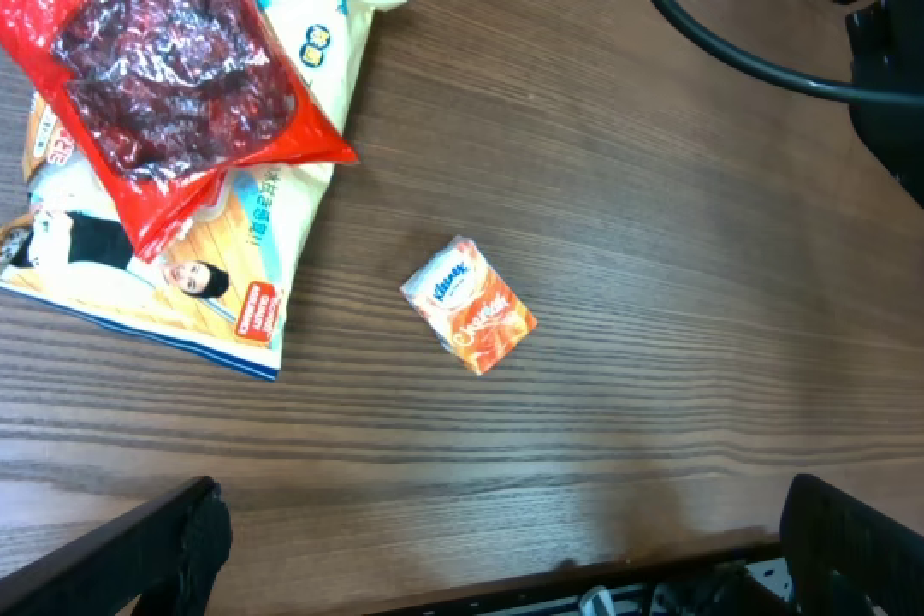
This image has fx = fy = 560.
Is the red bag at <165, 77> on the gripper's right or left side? Left for the red bag at <165, 77>.
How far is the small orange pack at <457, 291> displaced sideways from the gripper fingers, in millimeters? Maybe 26 mm to the left.
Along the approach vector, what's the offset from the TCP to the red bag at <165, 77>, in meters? 0.169 m along the approach axis.
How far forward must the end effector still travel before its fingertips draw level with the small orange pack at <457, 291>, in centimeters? 22.8 cm.
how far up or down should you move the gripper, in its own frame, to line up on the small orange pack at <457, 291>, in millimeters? Shift 62 mm down.
